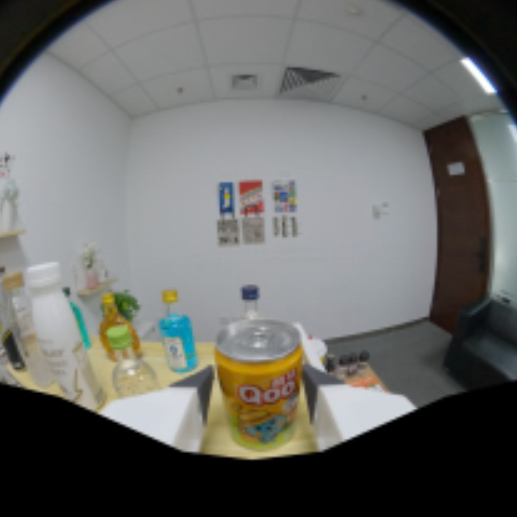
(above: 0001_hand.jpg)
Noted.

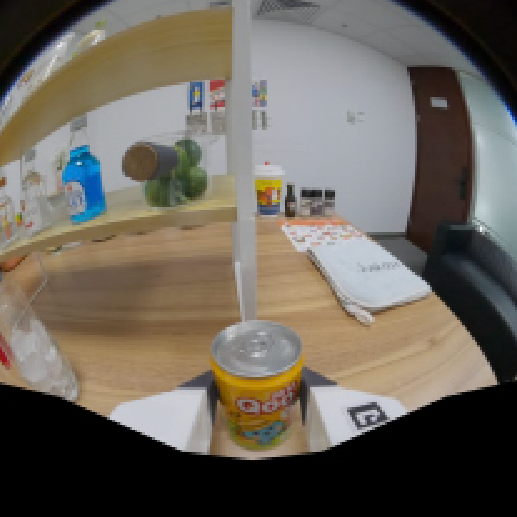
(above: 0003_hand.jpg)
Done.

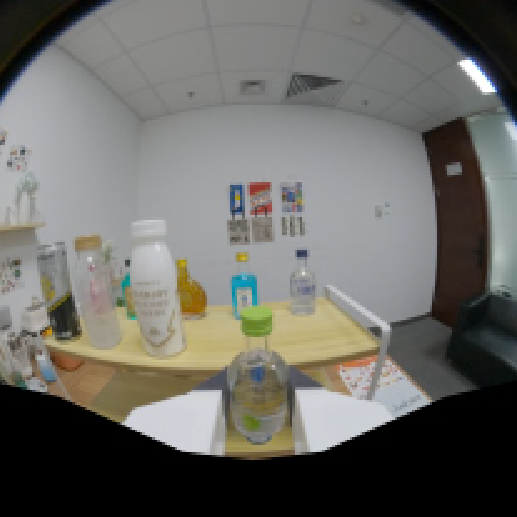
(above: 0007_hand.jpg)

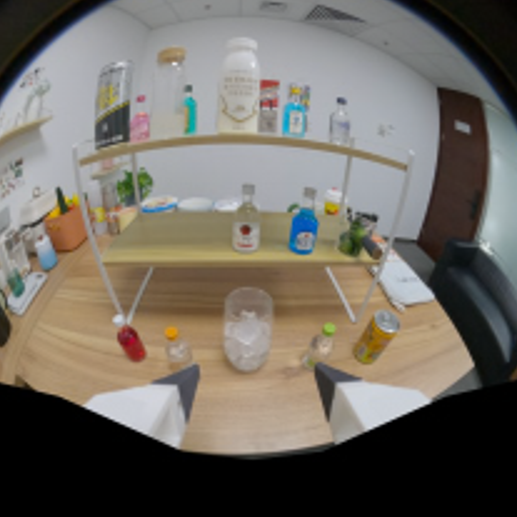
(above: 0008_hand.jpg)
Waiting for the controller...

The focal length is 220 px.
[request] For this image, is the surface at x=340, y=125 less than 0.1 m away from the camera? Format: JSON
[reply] {"estimate": false}
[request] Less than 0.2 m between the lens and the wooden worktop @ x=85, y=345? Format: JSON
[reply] {"estimate": false}
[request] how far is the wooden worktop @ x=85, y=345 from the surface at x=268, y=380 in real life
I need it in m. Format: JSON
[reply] {"estimate_m": 0.36}
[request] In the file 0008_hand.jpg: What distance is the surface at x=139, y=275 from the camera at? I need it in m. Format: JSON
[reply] {"estimate_m": 0.51}
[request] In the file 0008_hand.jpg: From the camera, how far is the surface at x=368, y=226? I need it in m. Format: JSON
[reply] {"estimate_m": 0.31}
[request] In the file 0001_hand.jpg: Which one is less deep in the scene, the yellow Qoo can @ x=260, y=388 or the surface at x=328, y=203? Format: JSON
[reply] {"estimate": "yellow Qoo can @ x=260, y=388"}
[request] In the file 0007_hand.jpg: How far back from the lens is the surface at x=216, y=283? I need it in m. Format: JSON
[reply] {"estimate_m": 2.03}
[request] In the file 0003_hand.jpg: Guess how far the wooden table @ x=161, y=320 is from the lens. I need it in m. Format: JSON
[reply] {"estimate_m": 0.26}
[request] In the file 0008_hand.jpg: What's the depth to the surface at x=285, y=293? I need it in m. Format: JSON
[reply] {"estimate_m": 0.49}
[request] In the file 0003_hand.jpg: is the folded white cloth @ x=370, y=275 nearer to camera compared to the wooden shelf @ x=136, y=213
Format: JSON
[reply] {"estimate": false}
